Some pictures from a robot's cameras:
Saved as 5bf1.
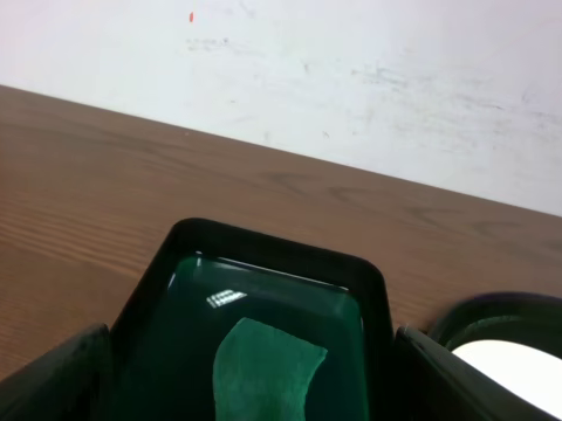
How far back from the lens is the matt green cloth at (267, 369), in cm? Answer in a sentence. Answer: Along the camera's viewing axis, the matt green cloth at (267, 369) is 24.6 centimeters out.
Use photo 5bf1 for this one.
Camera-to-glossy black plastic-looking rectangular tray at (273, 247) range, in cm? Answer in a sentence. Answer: The distance between the lens and the glossy black plastic-looking rectangular tray at (273, 247) is 35.0 centimeters.
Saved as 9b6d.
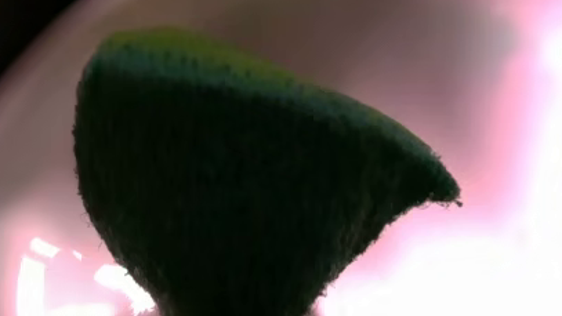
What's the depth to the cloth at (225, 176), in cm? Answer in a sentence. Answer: The depth at the cloth at (225, 176) is 7.2 centimeters.
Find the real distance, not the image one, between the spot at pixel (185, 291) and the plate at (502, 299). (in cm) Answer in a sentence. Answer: distance from the spot at pixel (185, 291) to the plate at (502, 299) is roughly 9.7 centimeters
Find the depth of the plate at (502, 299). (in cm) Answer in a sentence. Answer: The estimated depth of the plate at (502, 299) from the camera is 12.9 centimeters.
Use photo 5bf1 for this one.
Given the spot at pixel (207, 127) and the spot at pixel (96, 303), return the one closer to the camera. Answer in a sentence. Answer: Checking the spot at pixel (207, 127) against the spot at pixel (96, 303), the one with less depth is the spot at pixel (96, 303).
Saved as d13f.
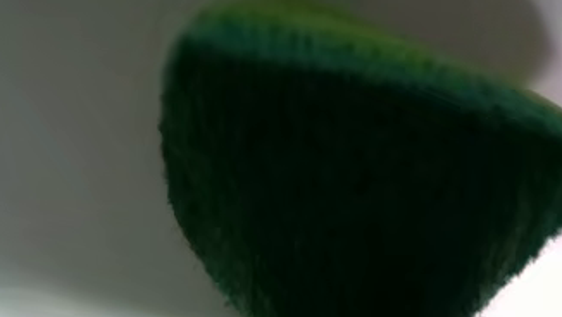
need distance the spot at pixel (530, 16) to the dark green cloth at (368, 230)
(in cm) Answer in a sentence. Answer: As the crow flies, the spot at pixel (530, 16) to the dark green cloth at (368, 230) is 4.6 centimeters.
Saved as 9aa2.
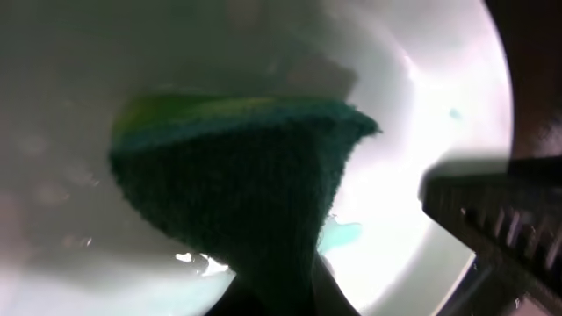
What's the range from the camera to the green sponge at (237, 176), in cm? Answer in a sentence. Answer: The distance from the camera to the green sponge at (237, 176) is 7.2 centimeters.
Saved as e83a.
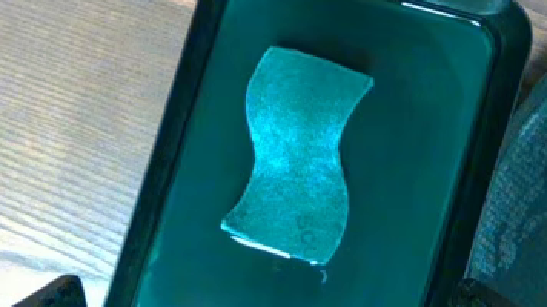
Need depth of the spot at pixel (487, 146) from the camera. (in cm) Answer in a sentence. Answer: The spot at pixel (487, 146) lies at roughly 30.2 centimeters from the camera.
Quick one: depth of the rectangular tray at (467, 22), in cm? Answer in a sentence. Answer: The distance from the camera to the rectangular tray at (467, 22) is 30.9 centimeters.
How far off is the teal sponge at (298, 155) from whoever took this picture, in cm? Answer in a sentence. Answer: Relative to the camera, the teal sponge at (298, 155) sits at a depth of 29.1 centimeters.
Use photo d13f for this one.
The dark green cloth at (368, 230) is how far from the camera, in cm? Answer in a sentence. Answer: The estimated depth of the dark green cloth at (368, 230) from the camera is 7.2 centimeters.
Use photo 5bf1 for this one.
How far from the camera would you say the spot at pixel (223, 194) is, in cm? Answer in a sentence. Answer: From where the picture was taken, the spot at pixel (223, 194) is about 47.1 centimeters away.
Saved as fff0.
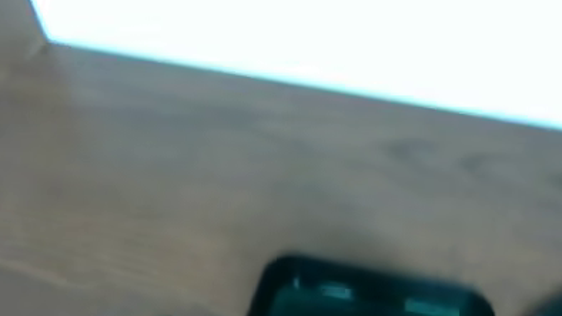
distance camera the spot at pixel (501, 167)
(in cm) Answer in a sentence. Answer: From where the picture was taken, the spot at pixel (501, 167) is about 51.1 centimeters away.
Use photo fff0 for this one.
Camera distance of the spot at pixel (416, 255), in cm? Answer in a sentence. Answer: In camera coordinates, the spot at pixel (416, 255) has a depth of 42.8 centimeters.
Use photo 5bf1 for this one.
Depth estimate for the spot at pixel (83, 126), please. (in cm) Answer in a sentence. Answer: Looking through the camera, the spot at pixel (83, 126) is about 54.2 centimeters away.
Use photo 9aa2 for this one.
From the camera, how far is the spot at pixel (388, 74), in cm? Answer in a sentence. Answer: The depth at the spot at pixel (388, 74) is 8.6 centimeters.
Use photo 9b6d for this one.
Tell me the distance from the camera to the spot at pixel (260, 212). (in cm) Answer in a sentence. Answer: The depth at the spot at pixel (260, 212) is 7.2 centimeters.
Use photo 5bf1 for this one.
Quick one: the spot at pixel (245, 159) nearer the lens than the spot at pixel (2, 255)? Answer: No
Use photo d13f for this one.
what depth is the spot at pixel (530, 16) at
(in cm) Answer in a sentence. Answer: The distance between the camera and the spot at pixel (530, 16) comes out to 8.7 centimeters.
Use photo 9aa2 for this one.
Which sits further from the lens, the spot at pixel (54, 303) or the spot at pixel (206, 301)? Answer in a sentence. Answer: Checking the spot at pixel (206, 301) against the spot at pixel (54, 303), the farther from the camera turns out to be the spot at pixel (206, 301).
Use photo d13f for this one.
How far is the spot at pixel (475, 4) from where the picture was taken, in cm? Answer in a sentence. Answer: The estimated depth of the spot at pixel (475, 4) from the camera is 8.6 centimeters.
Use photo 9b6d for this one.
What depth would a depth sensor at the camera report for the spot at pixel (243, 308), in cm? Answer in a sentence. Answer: In camera coordinates, the spot at pixel (243, 308) has a depth of 7.2 centimeters.
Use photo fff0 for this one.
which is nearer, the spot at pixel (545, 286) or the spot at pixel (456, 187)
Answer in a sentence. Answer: The nearer to the camera, of the spot at pixel (545, 286) and the spot at pixel (456, 187), is the spot at pixel (545, 286).
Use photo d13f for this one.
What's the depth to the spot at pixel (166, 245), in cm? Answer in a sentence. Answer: The distance between the lens and the spot at pixel (166, 245) is 9.2 centimeters.
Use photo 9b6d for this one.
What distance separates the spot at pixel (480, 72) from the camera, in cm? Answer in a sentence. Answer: From where the picture was taken, the spot at pixel (480, 72) is about 10.7 centimeters away.
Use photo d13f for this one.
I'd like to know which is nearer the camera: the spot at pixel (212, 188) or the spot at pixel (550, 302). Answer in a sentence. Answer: Of the spot at pixel (212, 188) and the spot at pixel (550, 302), the camera is closer to the spot at pixel (212, 188).
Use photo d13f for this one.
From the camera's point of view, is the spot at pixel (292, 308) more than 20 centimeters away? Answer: No
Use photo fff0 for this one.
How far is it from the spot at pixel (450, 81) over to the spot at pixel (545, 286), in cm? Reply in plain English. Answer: Straight-line distance, the spot at pixel (450, 81) to the spot at pixel (545, 286): 26.7 centimeters.
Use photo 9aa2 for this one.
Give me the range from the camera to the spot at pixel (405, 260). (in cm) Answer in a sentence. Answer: The distance between the lens and the spot at pixel (405, 260) is 12.7 centimeters.
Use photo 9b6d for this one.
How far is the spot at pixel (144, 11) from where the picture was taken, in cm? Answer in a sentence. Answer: As far as I can tell, the spot at pixel (144, 11) is 8.4 centimeters from the camera.
